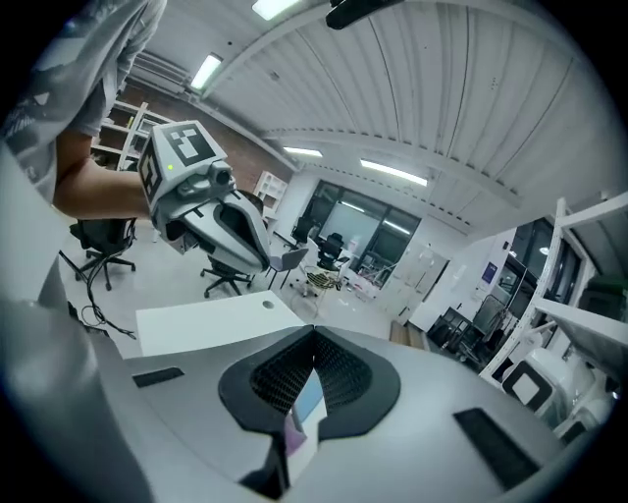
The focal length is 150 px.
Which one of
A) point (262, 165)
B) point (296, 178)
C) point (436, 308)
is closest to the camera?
point (436, 308)

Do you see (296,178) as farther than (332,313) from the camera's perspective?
Yes

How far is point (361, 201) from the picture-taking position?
4205mm

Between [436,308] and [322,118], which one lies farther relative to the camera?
[436,308]

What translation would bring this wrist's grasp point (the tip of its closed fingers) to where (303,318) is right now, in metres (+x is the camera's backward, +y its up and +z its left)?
(-1.782, -0.813, 0.133)

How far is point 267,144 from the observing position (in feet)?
11.689

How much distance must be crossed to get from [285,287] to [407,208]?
3535 millimetres

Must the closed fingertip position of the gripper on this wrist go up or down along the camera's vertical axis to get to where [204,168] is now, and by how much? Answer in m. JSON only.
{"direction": "up", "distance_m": 0.145}

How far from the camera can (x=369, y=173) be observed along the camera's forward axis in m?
3.406

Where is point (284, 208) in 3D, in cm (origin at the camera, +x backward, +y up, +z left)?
(-520.4, 164.4, 109.5)

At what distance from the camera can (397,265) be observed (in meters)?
3.106

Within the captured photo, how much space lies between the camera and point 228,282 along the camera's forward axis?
1.710 meters

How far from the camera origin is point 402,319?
2.949 meters

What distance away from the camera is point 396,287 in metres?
3.078

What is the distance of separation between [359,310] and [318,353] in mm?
3092

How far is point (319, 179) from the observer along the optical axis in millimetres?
4740

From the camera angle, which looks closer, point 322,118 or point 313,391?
point 313,391

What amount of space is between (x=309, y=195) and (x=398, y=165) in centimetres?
300.1

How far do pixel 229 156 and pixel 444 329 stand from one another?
21.692 ft

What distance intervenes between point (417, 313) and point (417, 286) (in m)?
0.625

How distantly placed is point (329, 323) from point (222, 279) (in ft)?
5.135

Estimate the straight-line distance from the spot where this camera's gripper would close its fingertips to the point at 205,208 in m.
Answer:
0.153

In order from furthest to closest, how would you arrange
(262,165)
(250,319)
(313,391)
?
(262,165) → (250,319) → (313,391)

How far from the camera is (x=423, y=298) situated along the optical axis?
276.2cm

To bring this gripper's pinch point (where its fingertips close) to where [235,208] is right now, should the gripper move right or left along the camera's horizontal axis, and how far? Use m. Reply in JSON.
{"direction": "left", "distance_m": 0.093}

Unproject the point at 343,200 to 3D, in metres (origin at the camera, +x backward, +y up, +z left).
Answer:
(-4.492, 1.679, -0.939)

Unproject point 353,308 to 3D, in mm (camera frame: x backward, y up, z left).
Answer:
(-2809, -1096, -788)
